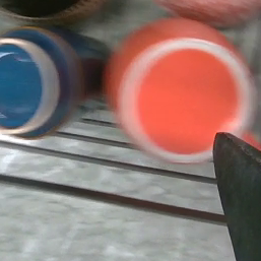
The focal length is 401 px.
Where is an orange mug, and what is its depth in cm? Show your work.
Location: (182, 88)
Edges: (123, 129), (235, 50)
Size in pixels = √((235 - 123)² + (129 - 50)²) = 137 px
Physical size ≈ 6.2 cm
Depth = focal length × physical size / size in pixels = 401 × 6.2 / 137 = 18.1 cm
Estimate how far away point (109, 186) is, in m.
0.320
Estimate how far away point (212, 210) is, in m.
0.322
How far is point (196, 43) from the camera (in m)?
0.175
